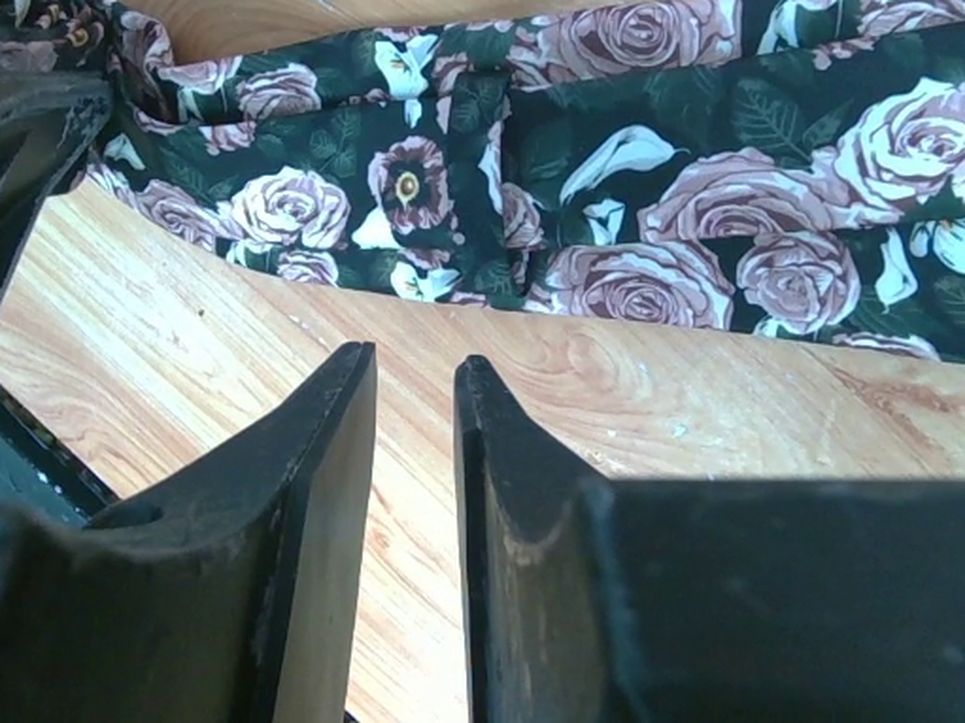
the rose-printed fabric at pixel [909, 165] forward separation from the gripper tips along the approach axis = 0.9 inches
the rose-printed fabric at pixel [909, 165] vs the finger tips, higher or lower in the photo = higher
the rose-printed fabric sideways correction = right: 3.5 inches
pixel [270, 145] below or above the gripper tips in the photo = above
